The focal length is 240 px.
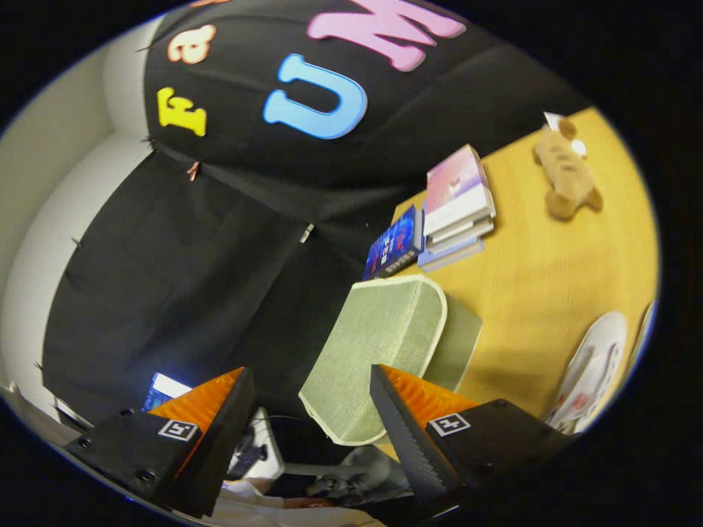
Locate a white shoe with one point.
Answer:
[592,373]

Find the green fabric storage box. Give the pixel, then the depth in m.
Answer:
(461, 340), 0.343 m

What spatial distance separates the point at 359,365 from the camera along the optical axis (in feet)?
1.042

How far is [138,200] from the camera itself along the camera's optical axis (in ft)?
2.839

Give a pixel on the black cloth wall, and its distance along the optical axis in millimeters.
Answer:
(190,278), 869 millimeters

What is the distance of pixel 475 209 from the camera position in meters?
0.390

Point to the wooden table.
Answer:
(541, 278)

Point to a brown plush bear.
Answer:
(563, 172)

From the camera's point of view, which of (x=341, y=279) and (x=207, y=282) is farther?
(x=341, y=279)

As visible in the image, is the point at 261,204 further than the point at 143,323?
Yes

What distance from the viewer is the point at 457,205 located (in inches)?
17.54

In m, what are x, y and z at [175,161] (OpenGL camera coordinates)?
(-1.000, 0.723, -1.013)

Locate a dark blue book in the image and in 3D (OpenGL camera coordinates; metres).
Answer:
(395, 245), at (0.119, 0.056, -0.645)

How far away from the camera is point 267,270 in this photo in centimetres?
101.7

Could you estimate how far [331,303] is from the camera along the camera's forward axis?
106.5cm

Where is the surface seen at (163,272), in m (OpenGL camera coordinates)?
(-0.822, -0.038, -0.826)

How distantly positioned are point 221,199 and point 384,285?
1.045m

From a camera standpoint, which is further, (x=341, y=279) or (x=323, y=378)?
(x=341, y=279)

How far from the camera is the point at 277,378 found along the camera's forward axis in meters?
0.877

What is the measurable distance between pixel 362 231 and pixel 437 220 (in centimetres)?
65.2

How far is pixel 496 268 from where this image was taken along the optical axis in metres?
0.408

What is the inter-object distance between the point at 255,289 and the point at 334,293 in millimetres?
353

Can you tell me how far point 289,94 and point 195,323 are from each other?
1.058 m
